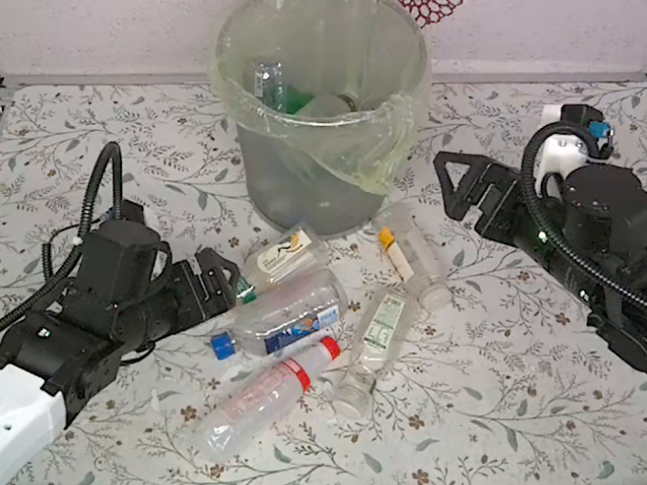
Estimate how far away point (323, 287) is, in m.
0.97
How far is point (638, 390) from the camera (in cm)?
89.0
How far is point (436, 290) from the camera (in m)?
0.94
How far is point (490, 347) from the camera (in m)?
0.93
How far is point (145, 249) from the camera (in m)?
0.62
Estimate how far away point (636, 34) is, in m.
1.23
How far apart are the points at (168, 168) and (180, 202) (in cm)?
6.9
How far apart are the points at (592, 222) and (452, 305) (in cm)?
45.1
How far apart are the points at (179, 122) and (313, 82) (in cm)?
25.0
